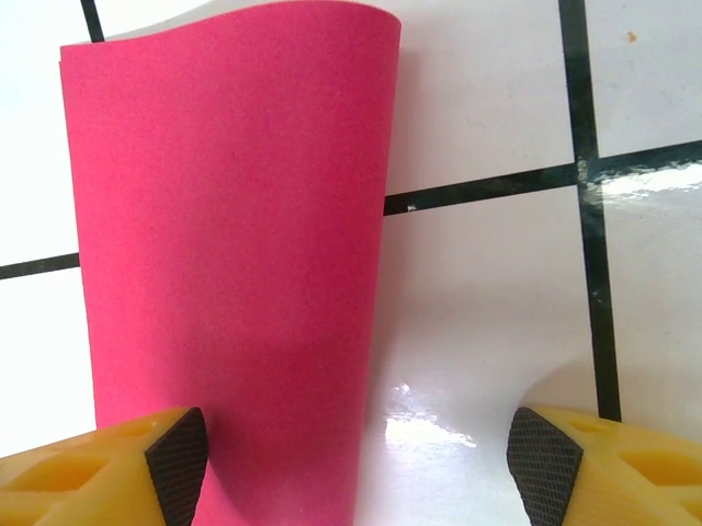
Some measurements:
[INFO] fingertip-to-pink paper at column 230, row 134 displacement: left by 0.024 meters; up by 0.059 meters; forward by 0.014 meters
